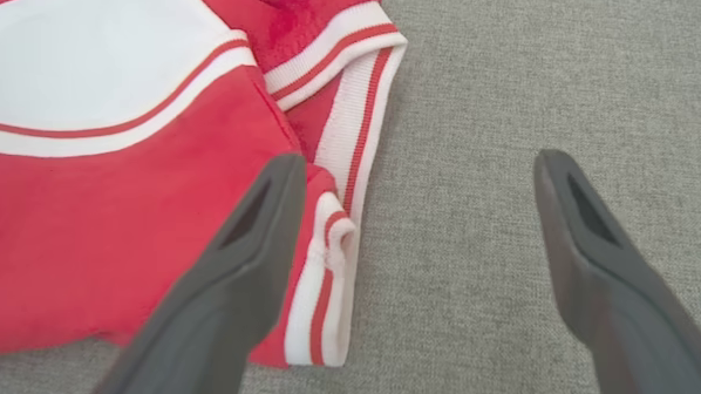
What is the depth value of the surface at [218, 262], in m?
0.086 metres
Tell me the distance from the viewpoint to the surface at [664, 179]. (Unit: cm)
19.4 centimetres
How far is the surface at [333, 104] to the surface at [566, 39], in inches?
4.3 inches
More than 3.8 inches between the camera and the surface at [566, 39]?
yes
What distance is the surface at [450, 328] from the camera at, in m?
0.181 metres
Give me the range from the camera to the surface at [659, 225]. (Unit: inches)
7.3 inches
